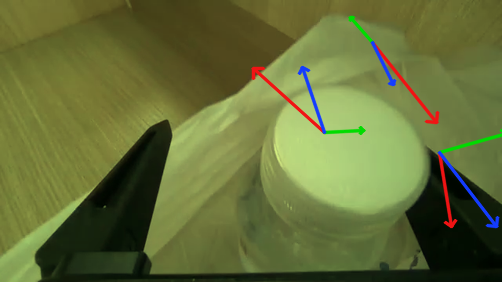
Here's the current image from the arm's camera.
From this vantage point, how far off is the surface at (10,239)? The depth is 19.8 cm.
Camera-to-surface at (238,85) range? 29.7 cm from the camera.
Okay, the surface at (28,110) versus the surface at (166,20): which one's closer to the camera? The surface at (28,110) is closest.
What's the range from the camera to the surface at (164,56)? Its depth is about 32.2 cm.
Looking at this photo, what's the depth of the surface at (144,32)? It's about 35.0 cm away.
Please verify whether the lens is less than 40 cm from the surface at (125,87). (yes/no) Yes
